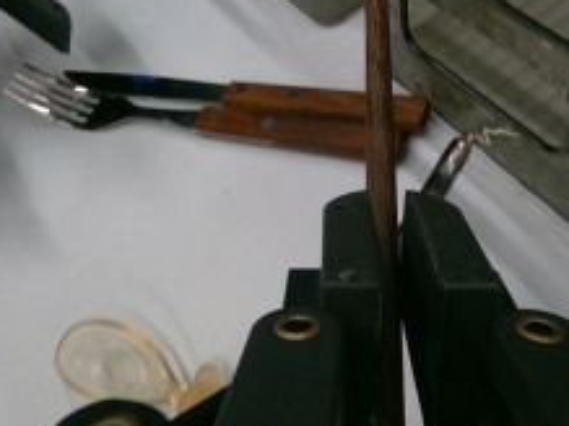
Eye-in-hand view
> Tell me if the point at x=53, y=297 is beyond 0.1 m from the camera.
yes
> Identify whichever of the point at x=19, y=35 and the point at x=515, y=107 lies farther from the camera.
point at x=19, y=35
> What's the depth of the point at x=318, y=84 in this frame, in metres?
0.271
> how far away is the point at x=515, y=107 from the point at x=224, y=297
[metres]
0.147
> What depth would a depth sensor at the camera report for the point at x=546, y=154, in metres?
0.189
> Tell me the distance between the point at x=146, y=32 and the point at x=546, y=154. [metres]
0.231
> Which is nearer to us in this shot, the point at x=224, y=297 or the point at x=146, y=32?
point at x=224, y=297
